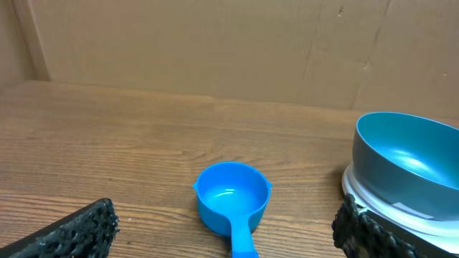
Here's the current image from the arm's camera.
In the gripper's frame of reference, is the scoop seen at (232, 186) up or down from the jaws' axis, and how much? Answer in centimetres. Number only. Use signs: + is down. 13.4
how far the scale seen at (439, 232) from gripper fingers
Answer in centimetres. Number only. 29.4
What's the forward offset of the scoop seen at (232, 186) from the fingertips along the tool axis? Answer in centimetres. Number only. 17.7
